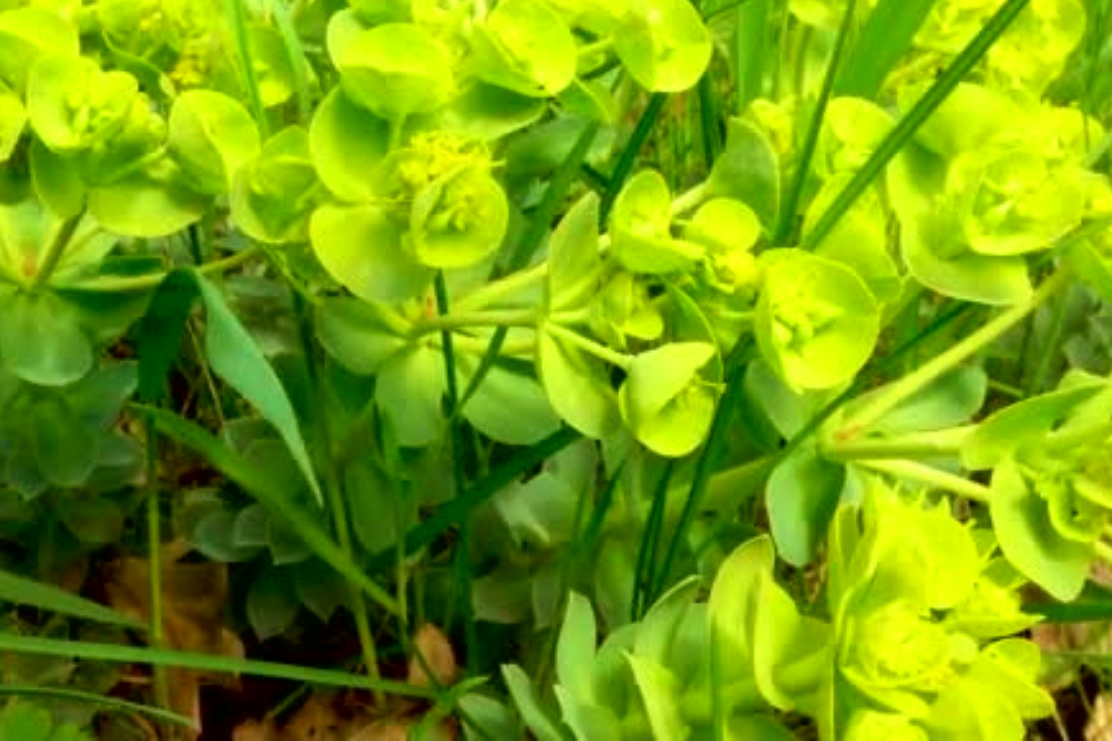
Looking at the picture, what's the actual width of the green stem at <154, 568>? My estimate is 0.2 cm.
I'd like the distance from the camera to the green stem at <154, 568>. Somewhere near 34.7 cm.
